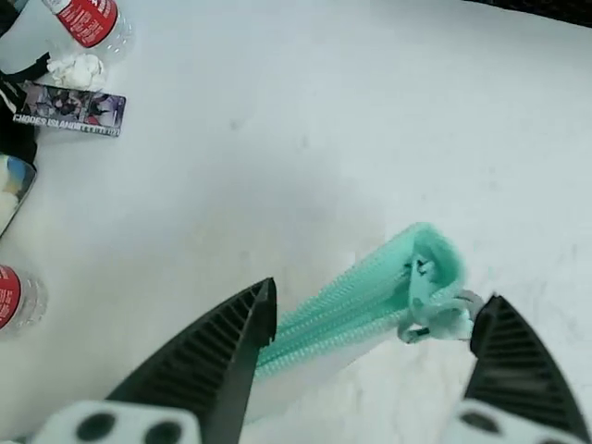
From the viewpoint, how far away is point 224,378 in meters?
0.090

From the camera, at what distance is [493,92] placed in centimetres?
37.0

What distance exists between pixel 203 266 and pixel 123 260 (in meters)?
0.080

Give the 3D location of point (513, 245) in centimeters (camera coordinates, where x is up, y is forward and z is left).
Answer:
(-1.8, 32.8, -16.2)

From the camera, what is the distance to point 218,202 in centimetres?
39.3

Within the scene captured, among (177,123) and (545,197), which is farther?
(177,123)

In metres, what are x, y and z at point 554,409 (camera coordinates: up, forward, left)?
(-0.035, 0.077, -0.046)

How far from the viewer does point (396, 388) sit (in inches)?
12.34

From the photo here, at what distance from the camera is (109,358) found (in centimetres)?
36.6

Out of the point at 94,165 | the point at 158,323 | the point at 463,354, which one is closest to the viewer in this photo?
the point at 463,354

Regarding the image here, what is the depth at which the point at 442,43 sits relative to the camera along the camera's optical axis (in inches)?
15.54

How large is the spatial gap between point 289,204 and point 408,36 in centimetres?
20.1

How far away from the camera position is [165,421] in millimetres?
73

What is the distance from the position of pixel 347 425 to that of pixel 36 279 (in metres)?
0.308

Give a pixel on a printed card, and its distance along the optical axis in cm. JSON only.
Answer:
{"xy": [68, 109], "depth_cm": 43.2}

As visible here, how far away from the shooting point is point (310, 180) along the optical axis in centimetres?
38.1

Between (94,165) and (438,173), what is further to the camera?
(94,165)

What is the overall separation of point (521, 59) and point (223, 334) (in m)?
0.385
